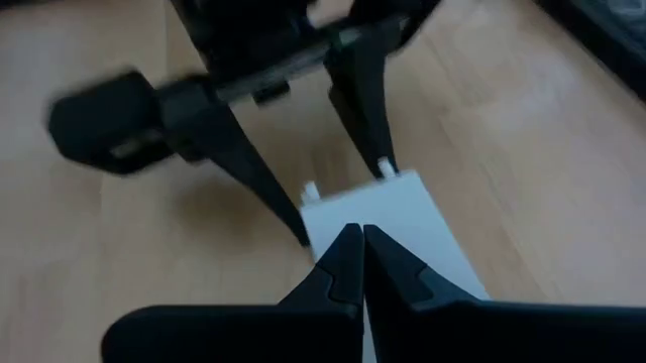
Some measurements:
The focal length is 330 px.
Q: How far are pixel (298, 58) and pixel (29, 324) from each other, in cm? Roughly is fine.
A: Looks like 19 centimeters.
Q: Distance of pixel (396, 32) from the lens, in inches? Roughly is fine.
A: I'd estimate 6 inches.
